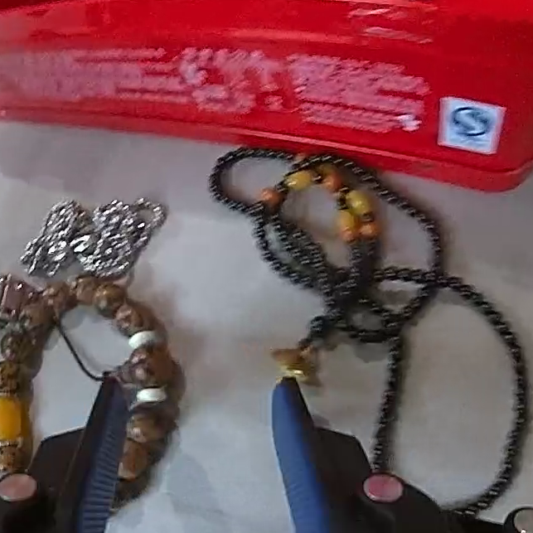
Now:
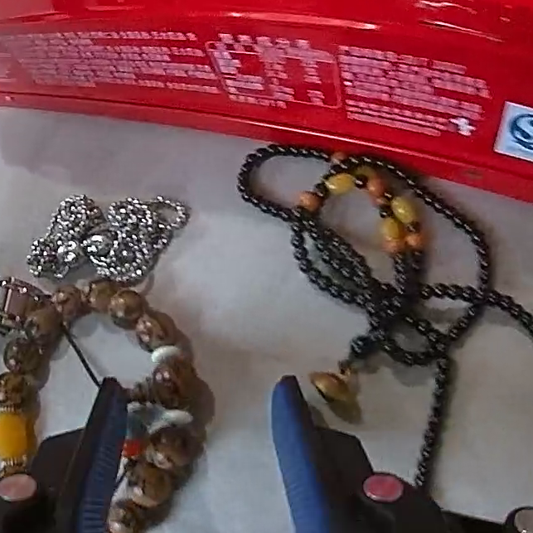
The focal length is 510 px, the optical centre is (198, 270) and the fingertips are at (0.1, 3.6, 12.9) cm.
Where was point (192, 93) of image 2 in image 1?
[166, 103]
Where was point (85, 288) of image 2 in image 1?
[73, 282]
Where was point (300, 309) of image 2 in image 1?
[264, 295]
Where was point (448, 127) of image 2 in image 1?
[393, 123]
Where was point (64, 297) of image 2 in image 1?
[54, 291]
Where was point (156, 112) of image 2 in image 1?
[136, 121]
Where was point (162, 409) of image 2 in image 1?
[139, 388]
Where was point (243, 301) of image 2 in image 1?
[213, 289]
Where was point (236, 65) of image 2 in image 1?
[202, 76]
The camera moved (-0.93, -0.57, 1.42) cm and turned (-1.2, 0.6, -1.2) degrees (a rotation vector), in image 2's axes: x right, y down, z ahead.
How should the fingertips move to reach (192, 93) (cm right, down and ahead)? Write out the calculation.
Match in image 1: (166, 103)
Lens distortion: small
With the camera's turn undone = (166, 103) rotated by (1.2, -0.6, 1.2) degrees = (164, 90)
Parallax in x = 164 - 192 = -28 px
Pixels from centre = 164 - 198 = -34 px
Depth = (focal length · move right - pixels from centre · move ahead) / parallax = (510 · (-0.93) - (-34) · 1.42) / (-28) = (-474.3 - (-48.28)) / (-28) = -426.02 / (-28) = 15.2 cm
Right of the camera ≈ -0.2 cm
Down from the camera ≈ -5.5 cm
From the fingertips = (right, down, depth) - fingertips = (-0.2, -5.5, 15.2) - (0.1, 3.6, 12.9) = (-0.3, -9.1, 2.3) cm
Would the fingertips close on that exact spot? no
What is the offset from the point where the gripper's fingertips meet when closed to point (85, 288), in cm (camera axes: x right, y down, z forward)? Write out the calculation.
Match in image 1: (73, 282)
Lens distortion: small
With the camera's turn undone = (73, 282) rotated by (1.2, -0.6, 1.2) degrees = (67, 269)
Parallax in y = 269 - 288 = -19 px
Pixels from centre = 269 - 270 = -1 px
Depth = (focal length · move down - pixels from centre · move ahead) / parallax = (510 · (-0.57) - (-1) · 1.42) / (-19) = (-290.7 - (-1.42)) / (-19) = -289.28 / (-19) = 15.2 cm
Right of the camera = (x - centre x) · depth / focal length = (85 - 198) · 15.2 / 510 = -3.4 cm
Down from the camera = (y - centre y) · depth / focal length = (288 - 270) · 15.2 / 510 = 0.5 cm
From the fingertips = (right, down, depth) - fingertips = (-3.4, 0.5, 15.2) - (0.1, 3.6, 12.9) = (-3.5, -3.1, 2.3) cm
Would the fingertips close on that exact spot? no
